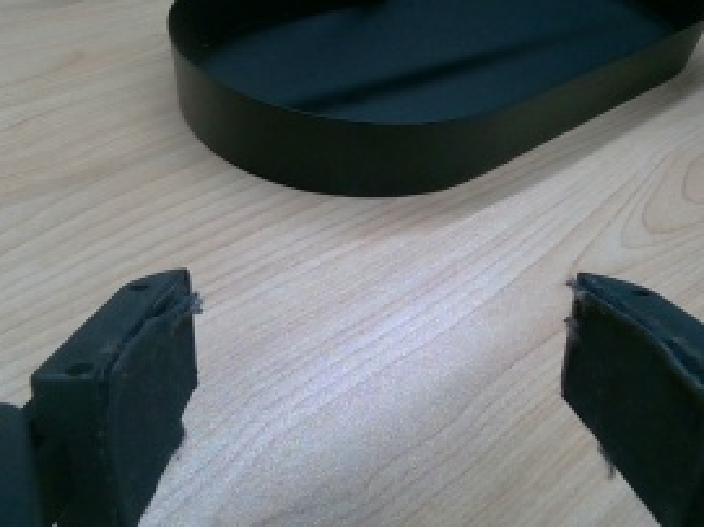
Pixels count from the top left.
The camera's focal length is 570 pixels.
[request] Which lies at the greater depth: the tray at (323, 146) or the point at (609, 367)?
1. the tray at (323, 146)
2. the point at (609, 367)
[reply] 1
[request] Camera-to-point at (250, 258) range?
1. 11.5 inches
2. 7.0 inches
[reply] 2
[request] So is the point at (40, 307) further from the camera than 10 inches, would you say?
1. No
2. Yes
[reply] 1
[request] The point at (136, 42) — depth?
1. 20.3 inches
2. 10.6 inches
[reply] 2
[request] For this image, determine the depth of the point at (409, 515).
1. 5.0 inches
2. 2.7 inches
[reply] 1
[request] Judge whether the point at (554, 481) lies more than 10 inches away from the camera.
1. No
2. Yes
[reply] 1
[request] What is the depth value of the point at (500, 380)?
1. 1.5 inches
2. 6.1 inches
3. 3.0 inches
[reply] 2
